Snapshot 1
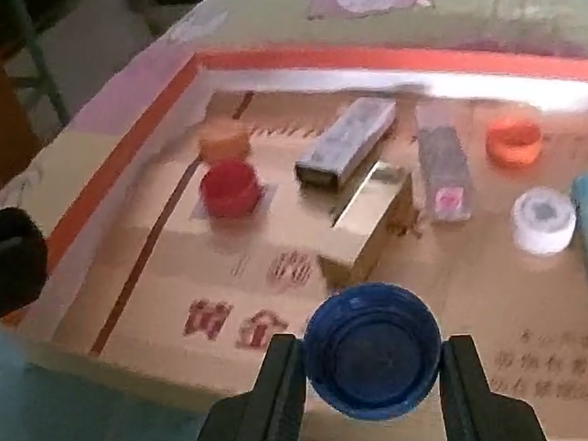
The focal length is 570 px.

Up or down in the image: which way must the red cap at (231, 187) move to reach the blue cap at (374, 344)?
Down
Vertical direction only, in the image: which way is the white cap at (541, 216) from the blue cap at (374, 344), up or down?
Up
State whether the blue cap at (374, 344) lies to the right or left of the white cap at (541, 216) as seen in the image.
Left
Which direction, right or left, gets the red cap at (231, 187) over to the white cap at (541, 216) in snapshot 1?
Right
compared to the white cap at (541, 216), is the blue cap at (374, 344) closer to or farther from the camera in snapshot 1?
Closer
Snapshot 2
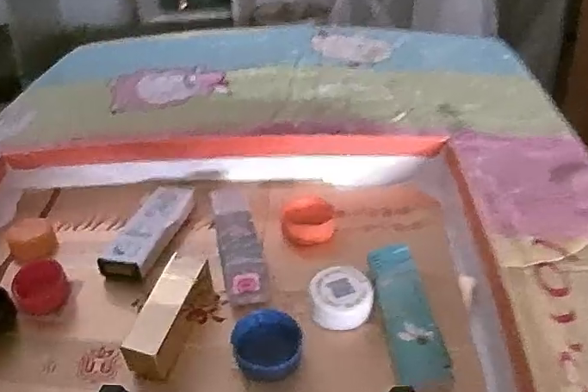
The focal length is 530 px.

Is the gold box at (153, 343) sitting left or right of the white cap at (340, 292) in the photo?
Left
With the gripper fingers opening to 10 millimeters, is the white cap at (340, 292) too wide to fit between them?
Yes
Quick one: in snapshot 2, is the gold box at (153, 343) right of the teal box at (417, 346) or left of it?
Left
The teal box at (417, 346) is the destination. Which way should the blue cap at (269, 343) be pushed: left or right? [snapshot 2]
Right
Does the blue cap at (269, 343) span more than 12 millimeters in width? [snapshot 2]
Yes
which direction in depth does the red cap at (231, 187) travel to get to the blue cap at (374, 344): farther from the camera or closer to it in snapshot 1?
Closer
